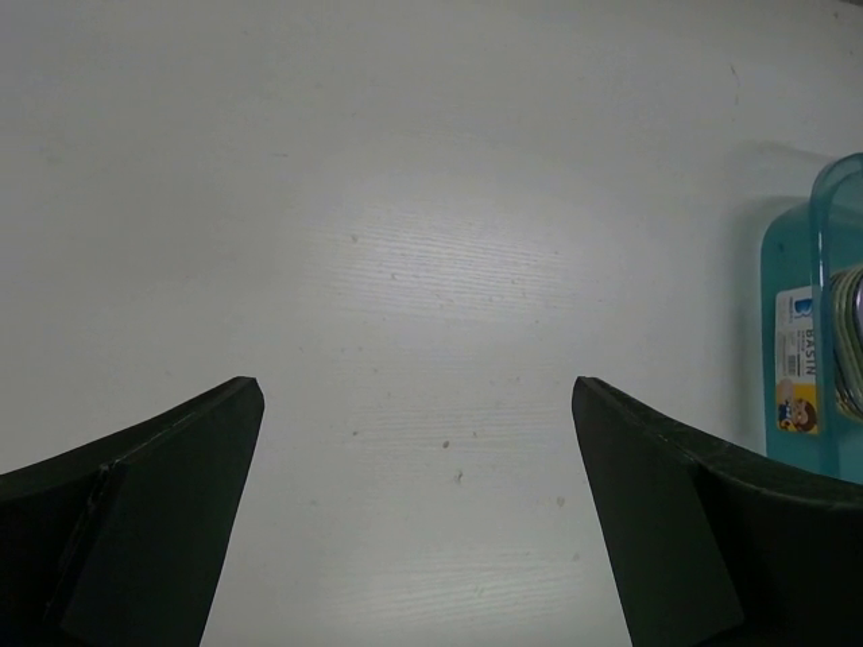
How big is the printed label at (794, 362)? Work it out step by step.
True size ≈ 12.1 cm
Endpoints: (792, 290), (797, 432)
Apparent size = √((797 - 792)² + (432 - 290)²) = 142 px
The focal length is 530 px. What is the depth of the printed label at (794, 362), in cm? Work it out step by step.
Distance from the camera = focal length × true size / apparent size = 530 × 12.1 / 142 = 45.2 cm
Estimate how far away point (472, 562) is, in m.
0.397
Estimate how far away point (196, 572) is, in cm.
11.1
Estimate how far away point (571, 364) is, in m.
0.441
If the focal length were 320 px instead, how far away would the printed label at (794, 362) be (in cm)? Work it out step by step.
Distance from the camera = focal length × true size / apparent size = 320 × 12.1 / 142 = 27.3 cm
